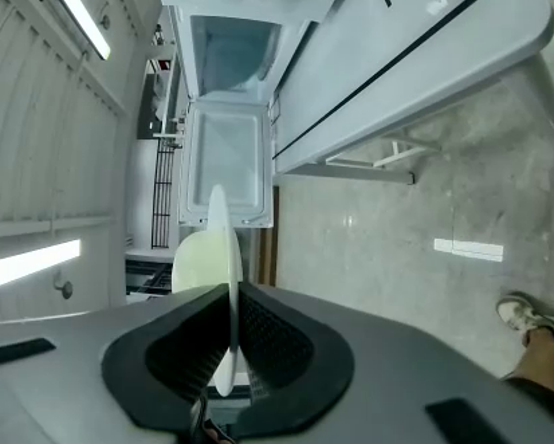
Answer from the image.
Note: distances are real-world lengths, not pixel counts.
Between the point at (70, 285) and the point at (188, 136), the distance is 2.4 metres.
Between the point at (262, 255) and the point at (344, 283), the distance is 2.0 metres.
Between the point at (368, 238) and the point at (95, 168), the distance is 3.6 metres.
Of the point at (188, 136) and the point at (74, 103), the more remote from the camera is the point at (74, 103).
From the viewpoint of this photo, the point at (344, 283) is 1.6 metres away.
The range from the camera to the point at (262, 255) is 3.4 metres.
The extra depth of the point at (95, 168) over the point at (70, 285) is 0.8 metres.
